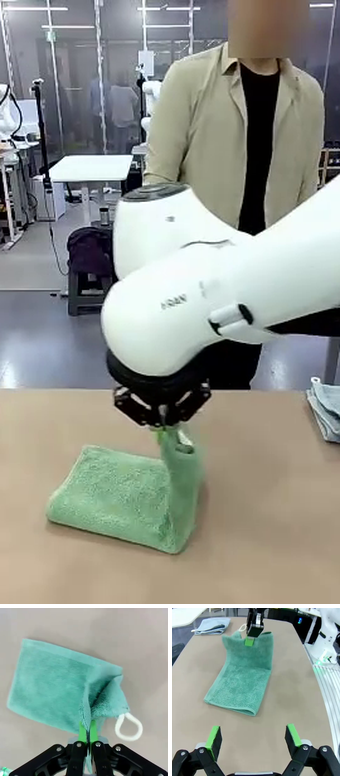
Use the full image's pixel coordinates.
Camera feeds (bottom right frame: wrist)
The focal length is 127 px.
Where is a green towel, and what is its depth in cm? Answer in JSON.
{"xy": [241, 681], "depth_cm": 42.0}
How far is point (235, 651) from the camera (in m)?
0.408
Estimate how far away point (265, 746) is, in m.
0.305
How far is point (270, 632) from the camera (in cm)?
34.3
